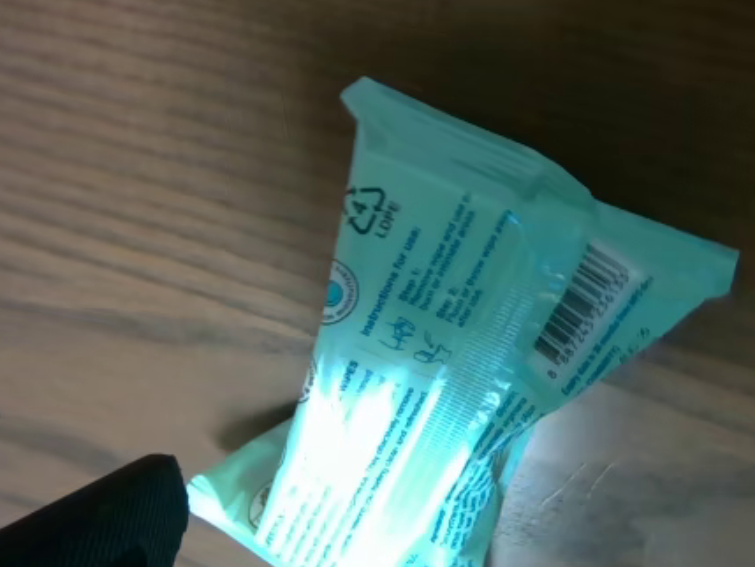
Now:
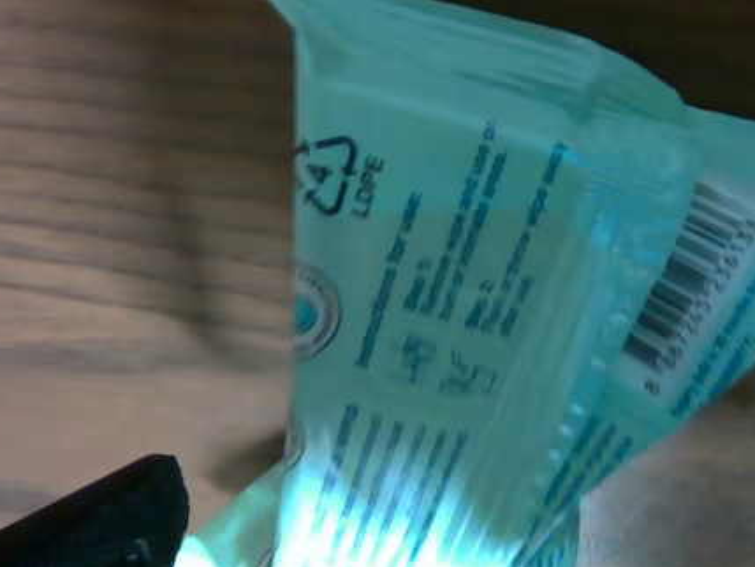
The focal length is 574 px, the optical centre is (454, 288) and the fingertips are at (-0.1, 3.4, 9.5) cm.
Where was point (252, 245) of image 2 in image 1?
[288, 257]
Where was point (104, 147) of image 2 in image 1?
[197, 172]
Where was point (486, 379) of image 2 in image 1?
[445, 354]
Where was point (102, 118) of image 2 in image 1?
[201, 153]
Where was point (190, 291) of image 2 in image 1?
[236, 284]
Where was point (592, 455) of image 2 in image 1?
[508, 417]
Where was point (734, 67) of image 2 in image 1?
[631, 180]
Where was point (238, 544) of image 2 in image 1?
[239, 481]
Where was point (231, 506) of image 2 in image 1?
[235, 453]
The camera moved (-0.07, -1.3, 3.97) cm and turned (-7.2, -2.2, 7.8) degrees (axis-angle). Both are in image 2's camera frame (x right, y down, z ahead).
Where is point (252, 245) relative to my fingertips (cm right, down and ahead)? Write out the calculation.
In image 1: (288, 257)
Lens distortion: small
Corrected for the turn = (288, 257) rotated by (7.2, 2.2, -7.8) degrees = (302, 206)
Shift in x = 302 - 252 = 50 px
Pixels from centre = 302 - 454 = -152 px
Depth = (focal length · move right - pixels from centre · move ahead) / shift = (574 · (-0.07) - (-152) · 3.97) / 50 = (-40.18 - (-603.44)) / 50 = 563.26 / 50 = 11.3 cm
Right of the camera = (x - centre x) · depth / focal length = (252 - 454) · 11.3 / 574 = -4.0 cm
Down from the camera = (y - centre y) · depth / focal length = (245 - 288) · 11.3 / 574 = -0.8 cm
Offset = (right, down, depth) - fingertips = (-4.0, -0.8, 11.3) - (-0.1, 3.4, 9.5) = (-3.9, -4.2, 1.8) cm
Between the fingers? no
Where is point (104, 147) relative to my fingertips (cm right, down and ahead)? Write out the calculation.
In image 1: (197, 172)
Lens distortion: small
Corrected for the turn = (197, 172) rotated by (7.2, 2.2, -7.8) degrees = (197, 133)
Shift in x = 197 - 104 = 93 px
Pixels from centre = 197 - 454 = -257 px
Depth = (focal length · move right - pixels from centre · move ahead) / shift = (574 · (-0.07) - (-257) · 3.97) / 93 = (-40.18 - (-1020.29)) / 93 = 980.11 / 93 = 10.5 cm
Right of the camera = (x - centre x) · depth / focal length = (104 - 454) · 10.5 / 574 = -6.4 cm
Down from the camera = (y - centre y) · depth / focal length = (147 - 288) · 10.5 / 574 = -2.6 cm
Offset = (right, down, depth) - fingertips = (-6.4, -2.6, 10.5) - (-0.1, 3.4, 9.5) = (-6.3, -6.0, 1.0) cm
Between the fingers? no
